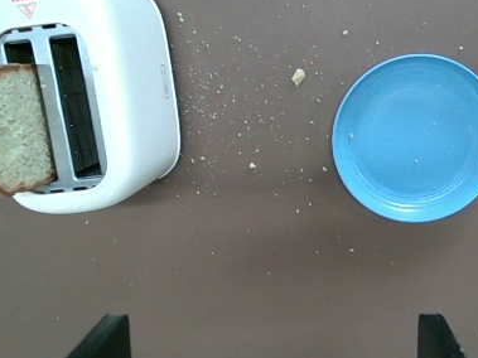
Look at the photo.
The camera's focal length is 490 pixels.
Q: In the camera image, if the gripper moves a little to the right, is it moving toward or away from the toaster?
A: Away from
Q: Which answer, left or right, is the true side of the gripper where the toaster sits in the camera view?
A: Left
